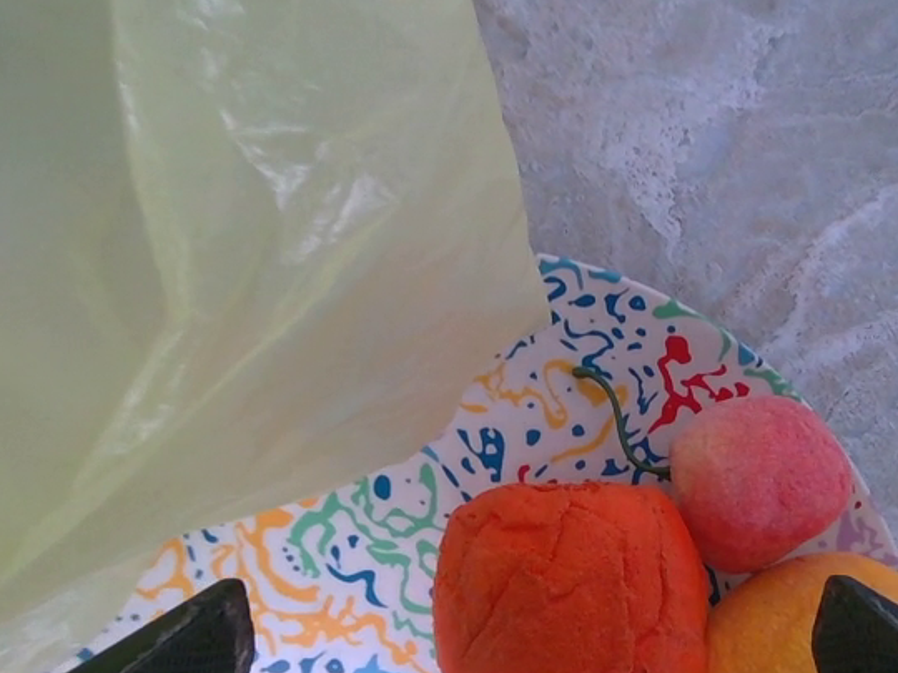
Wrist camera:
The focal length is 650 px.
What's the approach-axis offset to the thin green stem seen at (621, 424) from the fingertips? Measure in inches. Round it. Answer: About 3 inches
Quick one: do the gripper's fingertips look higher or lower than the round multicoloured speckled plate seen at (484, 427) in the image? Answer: Lower
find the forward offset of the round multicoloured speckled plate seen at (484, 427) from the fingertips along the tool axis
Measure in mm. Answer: About 78 millimeters
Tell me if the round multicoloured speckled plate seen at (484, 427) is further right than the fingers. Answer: No
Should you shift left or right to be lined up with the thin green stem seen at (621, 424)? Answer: Right
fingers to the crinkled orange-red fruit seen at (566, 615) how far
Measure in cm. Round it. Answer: About 2 centimeters
